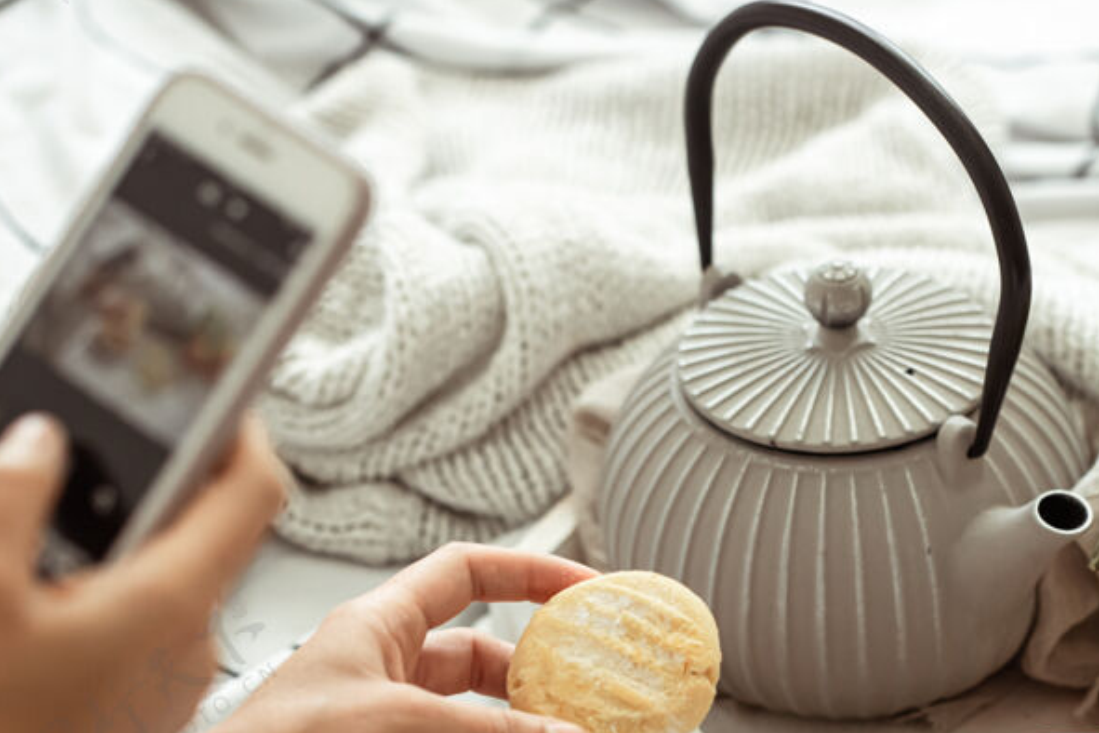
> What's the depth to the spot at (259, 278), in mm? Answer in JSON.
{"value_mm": 583}
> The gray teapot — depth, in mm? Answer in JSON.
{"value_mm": 814}
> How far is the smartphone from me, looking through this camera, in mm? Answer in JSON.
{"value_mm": 590}
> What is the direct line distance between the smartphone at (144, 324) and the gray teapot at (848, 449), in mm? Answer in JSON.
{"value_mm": 283}
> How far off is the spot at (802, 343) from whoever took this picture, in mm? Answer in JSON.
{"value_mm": 842}
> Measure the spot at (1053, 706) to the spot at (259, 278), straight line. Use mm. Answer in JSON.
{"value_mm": 391}
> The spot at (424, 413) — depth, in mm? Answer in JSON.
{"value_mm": 991}
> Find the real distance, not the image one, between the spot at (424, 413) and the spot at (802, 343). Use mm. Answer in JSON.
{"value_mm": 206}
